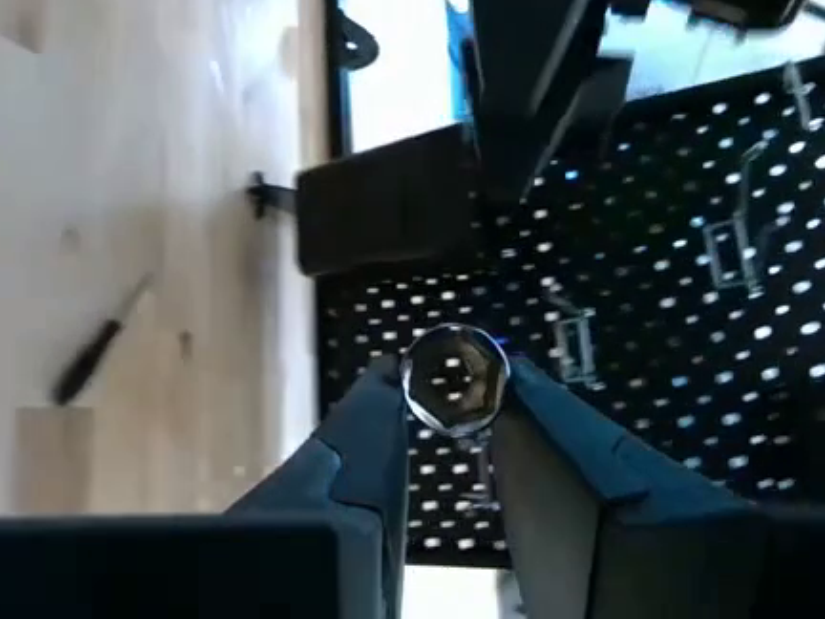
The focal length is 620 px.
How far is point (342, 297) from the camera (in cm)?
50.9
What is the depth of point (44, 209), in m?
0.311
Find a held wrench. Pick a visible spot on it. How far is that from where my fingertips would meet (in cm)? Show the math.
Where the fingertips would meet: pixel (453, 380), depth ≈ 10.9 cm
Held wrench: pixel (457, 369), depth ≈ 9.7 cm
Forward = object depth − fingertip depth = 9.7 − 10.9 = -1.2 cm
Right of the fingertips ≈ -0.1 cm
Down from the fingertips ≈ -0.4 cm
Total distance = √(forward² + right² + down²) = √((-1.2)² + (-0.1)² + (-0.4)²) = 1.3 cm
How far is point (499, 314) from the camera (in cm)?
45.0
